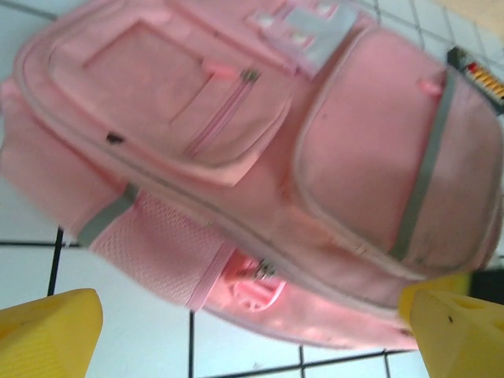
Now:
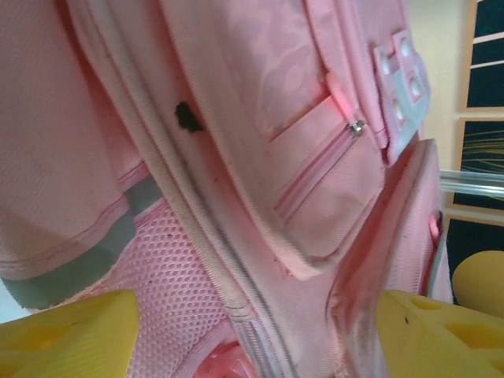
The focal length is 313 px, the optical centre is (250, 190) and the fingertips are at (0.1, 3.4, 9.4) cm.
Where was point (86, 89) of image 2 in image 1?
[70, 152]
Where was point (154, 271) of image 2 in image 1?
[161, 224]
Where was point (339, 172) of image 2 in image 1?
[243, 109]
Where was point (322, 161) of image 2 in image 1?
[223, 111]
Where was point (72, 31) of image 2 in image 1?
[52, 133]
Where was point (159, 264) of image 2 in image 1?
[162, 219]
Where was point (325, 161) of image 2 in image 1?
[227, 110]
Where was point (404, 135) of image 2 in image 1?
[316, 48]
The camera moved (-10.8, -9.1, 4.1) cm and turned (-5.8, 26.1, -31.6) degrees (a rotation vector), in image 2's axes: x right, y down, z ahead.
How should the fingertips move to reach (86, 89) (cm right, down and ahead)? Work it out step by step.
In image 1: (70, 152)
Lens distortion: small
With the camera's turn undone = (70, 152) rotated by (5.8, -26.1, 31.6) degrees = (-120, -99)
Parallax in x = -120 − 86 = -206 px
Pixels from centre = -120 − 250 = -370 px
Depth = (focal length × move right − pixels from centre × move ahead) ÷ parallax = (313 × (-10.8) − (-370) × 4.1) ÷ (-206) = (-3380.4 − (-1517)) ÷ (-206) = -1863.4 ÷ (-206) = 9.0 cm
Right of the camera = (x − centre x) × depth ÷ focal length = (86 − 250) × 9.0 ÷ 313 = -4.7 cm
Down from the camera = (y − centre y) × depth ÷ focal length = (89 − 190) × 9.0 ÷ 313 = -2.9 cm
From the fingertips = (right, down, depth) − fingertips = (-4.7, -2.9, 9.0) − (0.1, 3.4, 9.4) = (-4.8, -6.3, -0.4) cm
Between the fingers? no
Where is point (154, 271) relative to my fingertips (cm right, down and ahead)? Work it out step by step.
In image 1: (161, 224)
Lens distortion: small
With the camera's turn undone = (161, 224) rotated by (5.8, -26.1, 31.6) degrees = (-20, 85)
Parallax in y = 85 − 271 = -186 px
Pixels from centre = 85 − 190 = -105 px
Depth = (focal length × move down − pixels from centre × move ahead) ÷ parallax = (313 × (-9.1) − (-105) × 4.1) ÷ (-186) = (-2848.3 − (-430.5)) ÷ (-186) = -2417.8 ÷ (-186) = 13.0 cm
Right of the camera = (x − centre x) × depth ÷ focal length = (154 − 250) × 13.0 ÷ 313 = -4.0 cm
Down from the camera = (y − centre y) × depth ÷ focal length = (271 − 190) × 13.0 ÷ 313 = 3.4 cm
From the fingertips = (right, down, depth) − fingertips = (-4.0, 3.4, 13.0) − (0.1, 3.4, 9.4) = (-4.1, 0.0, 3.6) cm
Between the fingers? no
